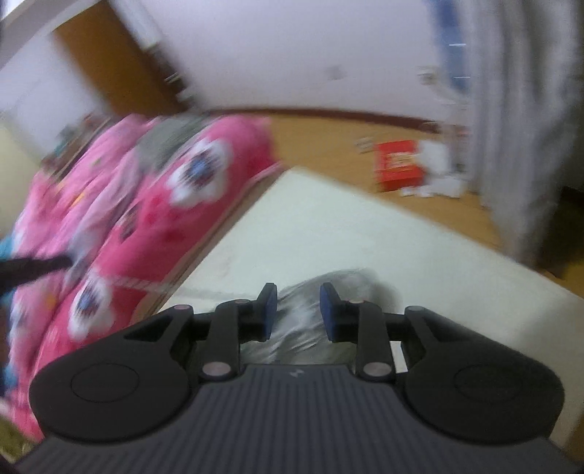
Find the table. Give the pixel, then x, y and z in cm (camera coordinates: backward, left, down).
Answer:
(329,226), at (-38.8, -4.6, 0.0)

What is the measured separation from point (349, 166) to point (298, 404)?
1.299 m

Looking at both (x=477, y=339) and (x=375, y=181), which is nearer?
(x=477, y=339)

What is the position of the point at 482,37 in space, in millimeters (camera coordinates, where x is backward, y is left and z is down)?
(-406, -433, -440)

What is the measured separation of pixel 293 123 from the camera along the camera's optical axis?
5.600ft

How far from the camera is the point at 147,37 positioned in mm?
2164

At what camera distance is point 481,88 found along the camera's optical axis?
20.80 inches

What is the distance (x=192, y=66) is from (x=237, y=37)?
0.833 metres

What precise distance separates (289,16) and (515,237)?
136.4 centimetres

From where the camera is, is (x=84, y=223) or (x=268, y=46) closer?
(x=84, y=223)

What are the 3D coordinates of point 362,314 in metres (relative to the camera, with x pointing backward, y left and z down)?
(-0.088, -0.022, 0.030)

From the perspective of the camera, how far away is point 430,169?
1029mm

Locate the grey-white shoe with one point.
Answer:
[350, 284]

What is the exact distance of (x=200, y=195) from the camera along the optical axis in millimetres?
841

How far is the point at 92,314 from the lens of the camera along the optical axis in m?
0.678

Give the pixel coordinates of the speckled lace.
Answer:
(128, 283)

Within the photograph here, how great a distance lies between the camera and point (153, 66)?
2401 millimetres

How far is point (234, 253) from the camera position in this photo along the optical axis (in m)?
0.436

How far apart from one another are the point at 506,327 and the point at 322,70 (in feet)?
4.782
